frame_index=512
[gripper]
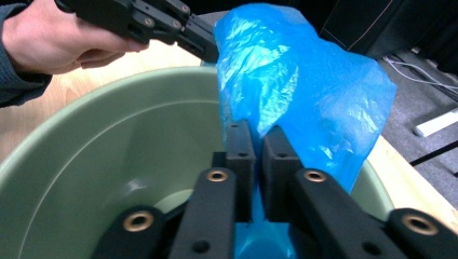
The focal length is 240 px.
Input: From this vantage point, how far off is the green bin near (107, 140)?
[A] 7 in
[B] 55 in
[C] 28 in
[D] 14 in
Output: [A] 7 in
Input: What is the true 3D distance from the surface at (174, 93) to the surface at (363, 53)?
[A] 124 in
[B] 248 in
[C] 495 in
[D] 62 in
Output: [D] 62 in
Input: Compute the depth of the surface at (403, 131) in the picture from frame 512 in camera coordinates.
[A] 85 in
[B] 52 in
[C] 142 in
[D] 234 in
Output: [B] 52 in
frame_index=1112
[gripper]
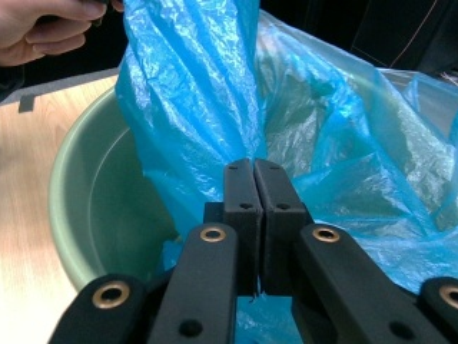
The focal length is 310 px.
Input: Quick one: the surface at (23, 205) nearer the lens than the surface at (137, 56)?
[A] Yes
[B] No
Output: [B] No
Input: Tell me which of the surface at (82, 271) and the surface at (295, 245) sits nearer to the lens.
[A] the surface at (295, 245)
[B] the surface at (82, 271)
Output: [A] the surface at (295, 245)
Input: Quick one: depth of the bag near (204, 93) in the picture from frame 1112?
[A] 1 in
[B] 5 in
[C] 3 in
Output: [B] 5 in
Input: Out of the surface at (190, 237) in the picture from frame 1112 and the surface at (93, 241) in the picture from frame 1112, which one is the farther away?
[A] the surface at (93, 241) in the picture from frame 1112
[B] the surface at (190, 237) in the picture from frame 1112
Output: [A] the surface at (93, 241) in the picture from frame 1112
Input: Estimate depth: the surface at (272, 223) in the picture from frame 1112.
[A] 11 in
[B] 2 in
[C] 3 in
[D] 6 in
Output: [C] 3 in
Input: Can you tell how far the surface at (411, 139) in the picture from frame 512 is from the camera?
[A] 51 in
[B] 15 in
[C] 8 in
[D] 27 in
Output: [A] 51 in
